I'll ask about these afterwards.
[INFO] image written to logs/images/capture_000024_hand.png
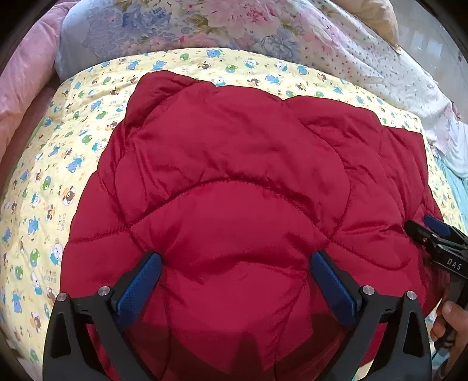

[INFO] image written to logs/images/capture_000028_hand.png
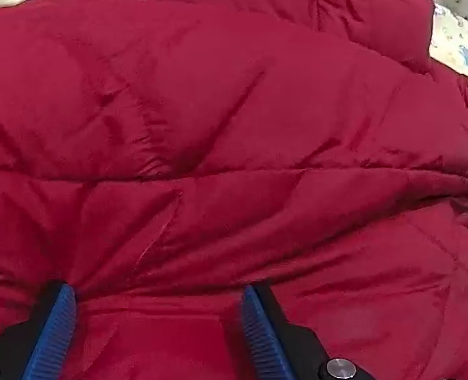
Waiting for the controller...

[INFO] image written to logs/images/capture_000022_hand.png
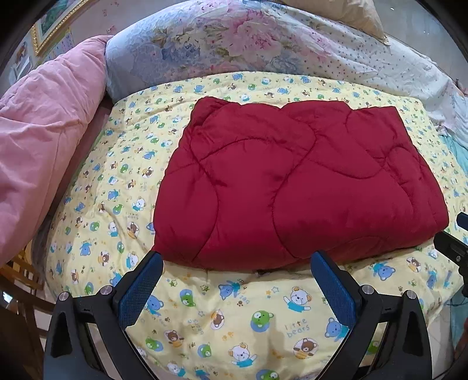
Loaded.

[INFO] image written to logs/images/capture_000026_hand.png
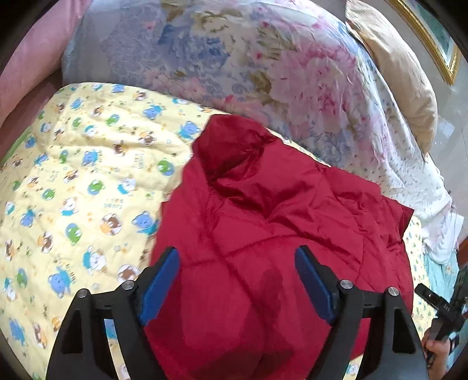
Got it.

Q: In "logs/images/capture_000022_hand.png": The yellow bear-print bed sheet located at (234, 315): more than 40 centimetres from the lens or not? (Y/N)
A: N
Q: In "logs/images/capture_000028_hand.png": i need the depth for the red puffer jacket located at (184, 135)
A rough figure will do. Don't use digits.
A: thirteen centimetres
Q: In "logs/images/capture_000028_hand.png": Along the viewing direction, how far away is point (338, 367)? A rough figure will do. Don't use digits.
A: eight centimetres
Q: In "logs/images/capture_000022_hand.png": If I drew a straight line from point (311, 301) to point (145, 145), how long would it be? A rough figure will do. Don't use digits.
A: fifty-six centimetres
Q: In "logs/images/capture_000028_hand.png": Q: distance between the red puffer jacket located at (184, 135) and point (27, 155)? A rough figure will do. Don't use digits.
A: five centimetres
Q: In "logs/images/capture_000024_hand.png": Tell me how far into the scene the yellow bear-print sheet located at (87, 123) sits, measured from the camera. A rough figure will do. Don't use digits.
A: thirty centimetres
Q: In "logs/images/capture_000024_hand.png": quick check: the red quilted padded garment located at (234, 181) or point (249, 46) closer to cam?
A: the red quilted padded garment located at (234, 181)
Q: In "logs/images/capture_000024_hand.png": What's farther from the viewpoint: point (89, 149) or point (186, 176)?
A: point (89, 149)
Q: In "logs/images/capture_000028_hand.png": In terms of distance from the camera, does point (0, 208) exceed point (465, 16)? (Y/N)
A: N
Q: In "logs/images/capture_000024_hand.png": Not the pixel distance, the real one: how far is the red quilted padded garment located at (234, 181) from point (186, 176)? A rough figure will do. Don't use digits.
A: three centimetres
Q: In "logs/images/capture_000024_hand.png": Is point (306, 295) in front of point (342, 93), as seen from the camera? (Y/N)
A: Y
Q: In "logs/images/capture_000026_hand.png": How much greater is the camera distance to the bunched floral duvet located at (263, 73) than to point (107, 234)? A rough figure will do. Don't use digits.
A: eleven centimetres
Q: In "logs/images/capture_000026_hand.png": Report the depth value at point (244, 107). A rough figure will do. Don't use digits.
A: thirty-six centimetres
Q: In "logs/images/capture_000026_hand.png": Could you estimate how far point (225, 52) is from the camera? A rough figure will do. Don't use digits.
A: twenty-eight centimetres
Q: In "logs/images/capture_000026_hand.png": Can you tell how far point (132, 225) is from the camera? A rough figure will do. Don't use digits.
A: twenty-three centimetres
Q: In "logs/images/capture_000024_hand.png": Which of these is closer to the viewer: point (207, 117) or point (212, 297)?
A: point (212, 297)
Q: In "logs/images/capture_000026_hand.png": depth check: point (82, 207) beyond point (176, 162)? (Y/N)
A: N
